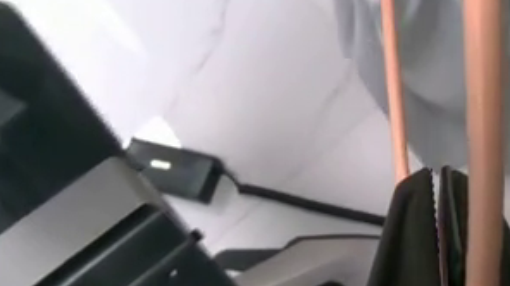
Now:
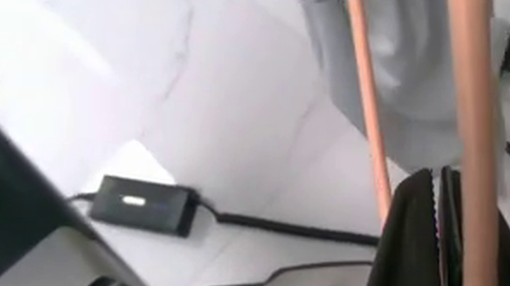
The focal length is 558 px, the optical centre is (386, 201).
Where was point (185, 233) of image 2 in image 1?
[207, 200]
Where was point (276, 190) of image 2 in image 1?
[298, 166]
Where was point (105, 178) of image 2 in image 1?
[133, 141]
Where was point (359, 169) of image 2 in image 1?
[378, 153]
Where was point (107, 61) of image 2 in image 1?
[145, 29]
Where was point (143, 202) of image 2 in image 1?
[169, 166]
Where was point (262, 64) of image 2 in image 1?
[294, 44]
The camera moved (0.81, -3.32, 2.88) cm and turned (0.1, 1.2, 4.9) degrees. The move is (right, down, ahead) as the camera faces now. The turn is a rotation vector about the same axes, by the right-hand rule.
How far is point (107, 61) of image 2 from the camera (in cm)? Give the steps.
Same point in image 1: (145, 29)
Lens distortion: small
With the camera's turn undone = (145, 29) rotated by (-0.1, -1.2, -4.9) degrees = (117, 50)
Disparity in y = 50 - 61 = -11 px
Pixels from centre = 50 - 201 = -151 px
Depth = (focal length * move down - pixels from centre * move ahead) / disparity = (558 * (-3.32) - (-151) * 2.88) / (-11) = (-1852.56 - (-434.88)) / (-11) = -1417.68 / (-11) = 128.9 cm
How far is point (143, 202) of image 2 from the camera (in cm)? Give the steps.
Same point in image 1: (169, 166)
Lens distortion: small
With the camera's turn undone = (169, 166) rotated by (-0.1, -1.2, -4.9) degrees = (153, 186)
Disparity in y = 186 - 202 = -16 px
Pixels from centre = 186 - 201 = -15 px
Depth = (focal length * move down - pixels from centre * move ahead) / disparity = (558 * (-3.32) - (-15) * 2.88) / (-16) = (-1852.56 - (-43.2)) / (-16) = -1809.36 / (-16) = 113.1 cm
